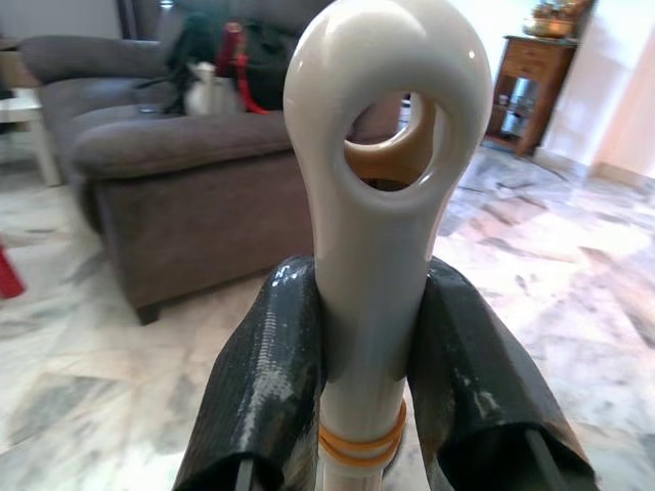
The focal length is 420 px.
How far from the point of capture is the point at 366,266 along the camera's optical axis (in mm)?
68

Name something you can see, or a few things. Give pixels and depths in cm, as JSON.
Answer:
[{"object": "broom handle", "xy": [382, 255], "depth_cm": 6.7}]

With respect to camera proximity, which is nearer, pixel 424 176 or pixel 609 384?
pixel 424 176

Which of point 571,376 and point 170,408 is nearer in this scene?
point 170,408

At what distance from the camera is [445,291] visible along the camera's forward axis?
0.256 feet

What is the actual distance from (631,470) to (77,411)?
46.52 inches

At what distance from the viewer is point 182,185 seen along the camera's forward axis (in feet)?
2.976

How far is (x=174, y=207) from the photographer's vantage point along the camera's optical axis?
0.920 m

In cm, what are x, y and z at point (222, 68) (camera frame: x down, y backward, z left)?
(-44.9, -105.5, 28.0)

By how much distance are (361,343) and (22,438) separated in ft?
3.470

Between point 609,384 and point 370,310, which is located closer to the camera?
point 370,310

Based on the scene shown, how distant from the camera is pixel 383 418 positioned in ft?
0.317

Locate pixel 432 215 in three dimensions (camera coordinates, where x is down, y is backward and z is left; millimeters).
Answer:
(-5, -67, -16)

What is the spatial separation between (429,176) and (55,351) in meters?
1.207

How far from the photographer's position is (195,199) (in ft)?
3.088

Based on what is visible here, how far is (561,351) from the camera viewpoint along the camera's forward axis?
115.8cm

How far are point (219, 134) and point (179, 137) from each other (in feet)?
0.282

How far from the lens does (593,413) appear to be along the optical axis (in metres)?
0.988
